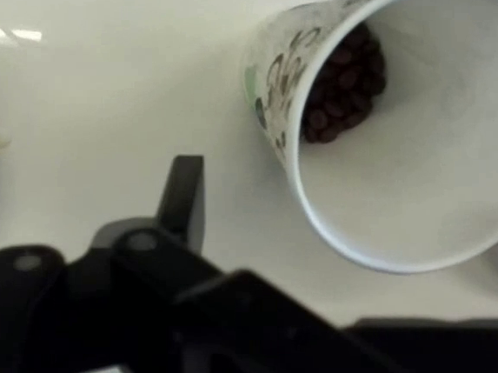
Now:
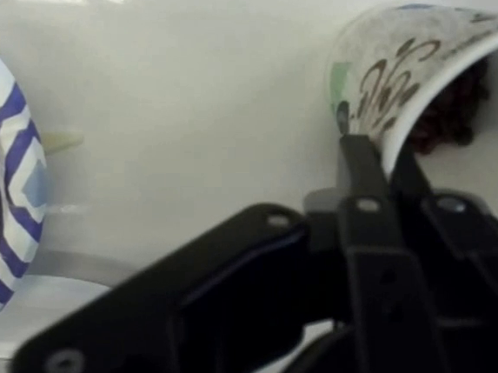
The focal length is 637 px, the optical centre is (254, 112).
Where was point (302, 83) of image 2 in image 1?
[218, 91]
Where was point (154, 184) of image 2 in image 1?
[78, 185]
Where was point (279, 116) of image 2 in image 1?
[197, 121]
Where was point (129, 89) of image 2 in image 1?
[57, 94]
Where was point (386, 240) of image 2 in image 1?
on the gripper
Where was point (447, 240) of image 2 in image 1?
on the gripper
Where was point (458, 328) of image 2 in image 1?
on the gripper
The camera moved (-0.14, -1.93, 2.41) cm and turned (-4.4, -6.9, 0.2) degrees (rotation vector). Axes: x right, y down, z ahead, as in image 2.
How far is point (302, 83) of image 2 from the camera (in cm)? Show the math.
Same point in image 1: (218, 91)
Lens distortion: small
Without the rotation = (218, 91) rotated by (4.4, 6.9, -0.2) degrees = (295, 42)
Parallax in y = 42 - 83 = -41 px
Pixels from centre = 42 - 112 = -70 px
Depth = (focal length * move down - pixels from centre * move ahead) / parallax = (637 * (-1.93) - (-70) * 2.41) / (-41) = (-1229.41 - (-168.7)) / (-41) = -1060.71 / (-41) = 25.9 cm
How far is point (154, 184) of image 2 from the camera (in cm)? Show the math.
Same point in image 1: (78, 185)
Lens distortion: small
Without the rotation = (78, 185) rotated by (4.4, 6.9, -0.2) degrees = (159, 135)
Parallax in y = 135 - 184 = -49 px
Pixels from centre = 135 - 112 = 23 px
Depth = (focal length * move down - pixels from centre * move ahead) / parallax = (637 * (-1.93) - 23 * 2.41) / (-49) = (-1229.41 - 55.43) / (-49) = -1284.84 / (-49) = 26.2 cm
